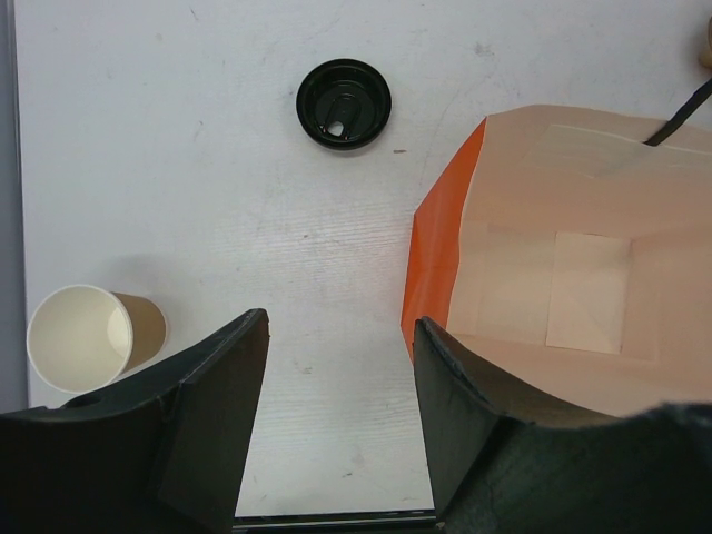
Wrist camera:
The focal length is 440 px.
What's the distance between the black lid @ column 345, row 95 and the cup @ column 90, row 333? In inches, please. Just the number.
13.2
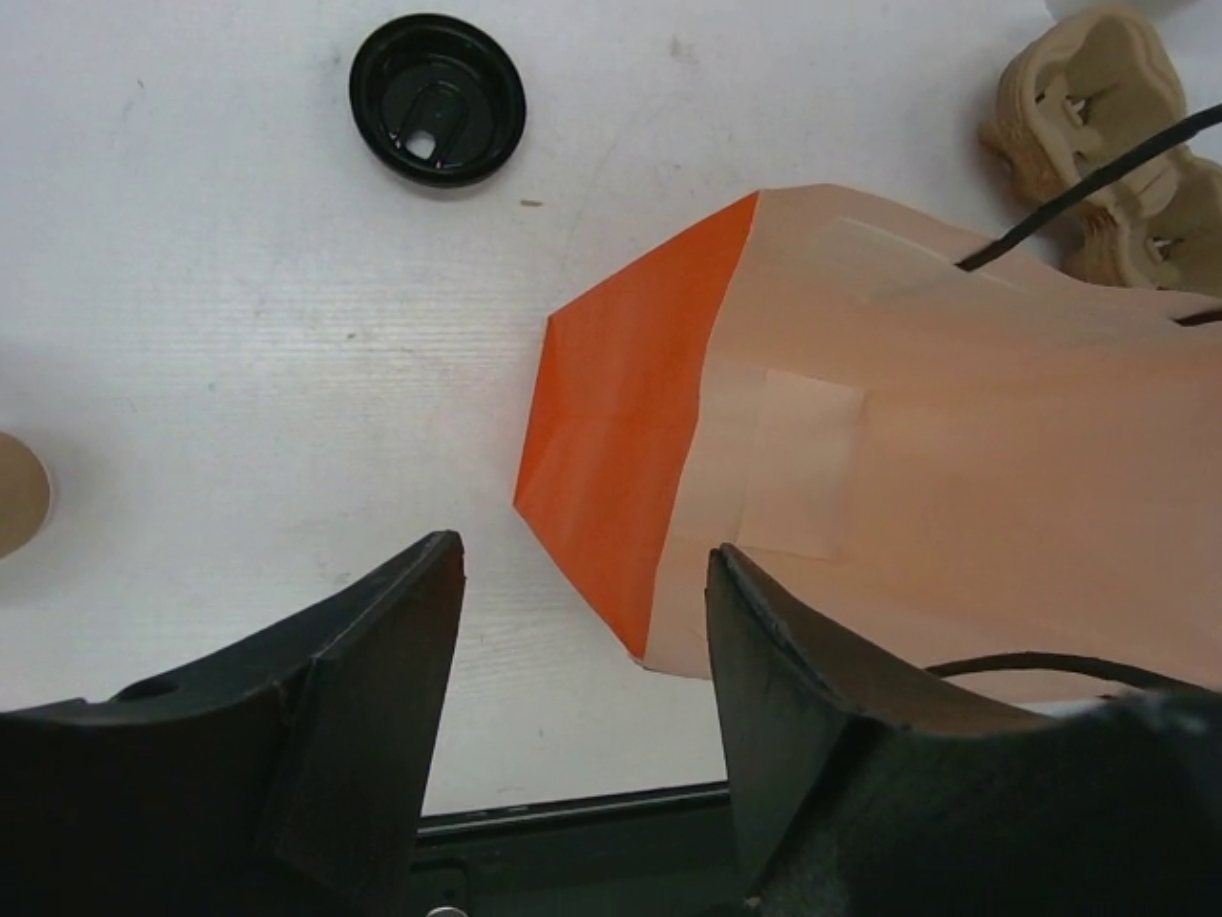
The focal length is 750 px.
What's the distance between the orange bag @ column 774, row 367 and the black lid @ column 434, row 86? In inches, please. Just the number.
9.8
